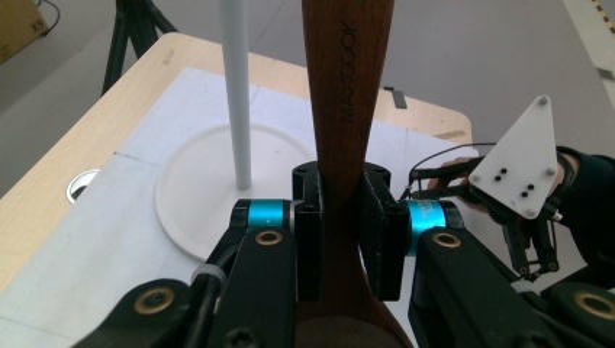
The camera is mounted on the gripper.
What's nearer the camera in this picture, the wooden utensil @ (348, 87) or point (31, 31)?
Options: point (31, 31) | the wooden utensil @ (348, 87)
the wooden utensil @ (348, 87)
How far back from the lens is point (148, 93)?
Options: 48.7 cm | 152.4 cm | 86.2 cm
48.7 cm
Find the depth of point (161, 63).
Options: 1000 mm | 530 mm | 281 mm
530 mm
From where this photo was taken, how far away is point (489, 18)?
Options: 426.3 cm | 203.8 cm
203.8 cm
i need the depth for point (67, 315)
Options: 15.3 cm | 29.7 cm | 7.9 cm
29.7 cm
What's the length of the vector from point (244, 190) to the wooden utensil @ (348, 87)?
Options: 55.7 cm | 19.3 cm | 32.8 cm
32.8 cm
